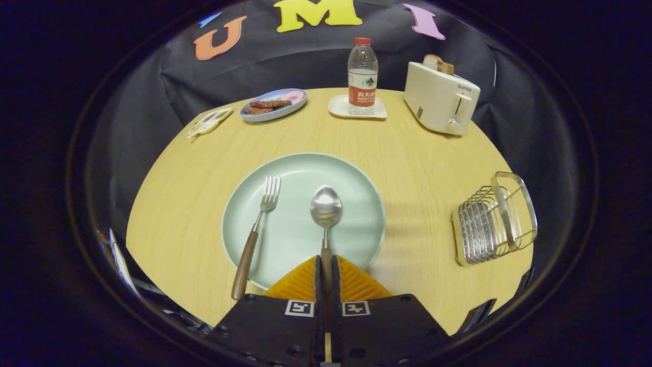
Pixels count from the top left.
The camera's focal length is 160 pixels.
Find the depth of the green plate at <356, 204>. 21.3 cm
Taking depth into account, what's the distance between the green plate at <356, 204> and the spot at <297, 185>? 9.1 cm
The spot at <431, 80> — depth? 20.7 cm
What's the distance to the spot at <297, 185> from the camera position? 23.9 cm
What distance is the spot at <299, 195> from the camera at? 22.9 cm
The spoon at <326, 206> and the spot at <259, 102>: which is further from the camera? The spot at <259, 102>
